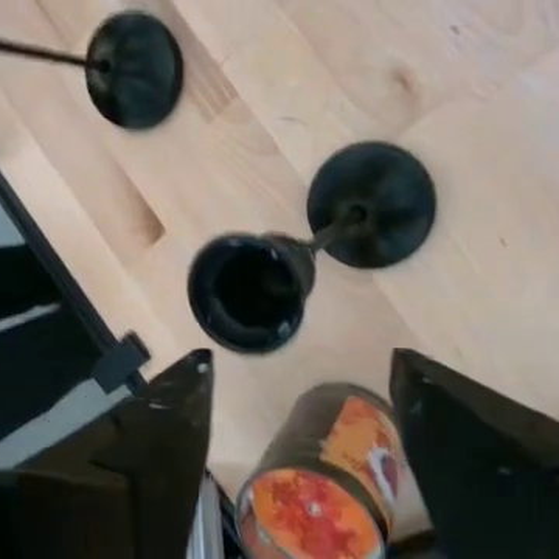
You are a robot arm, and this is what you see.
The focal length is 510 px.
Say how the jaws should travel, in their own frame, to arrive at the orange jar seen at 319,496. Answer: right 21 mm / down 123 mm / forward 93 mm
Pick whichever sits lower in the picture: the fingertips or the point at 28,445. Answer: the point at 28,445
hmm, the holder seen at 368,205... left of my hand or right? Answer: right
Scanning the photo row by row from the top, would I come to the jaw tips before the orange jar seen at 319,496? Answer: yes
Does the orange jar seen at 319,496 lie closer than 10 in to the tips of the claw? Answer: yes
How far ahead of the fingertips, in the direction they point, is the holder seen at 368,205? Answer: about 167 mm
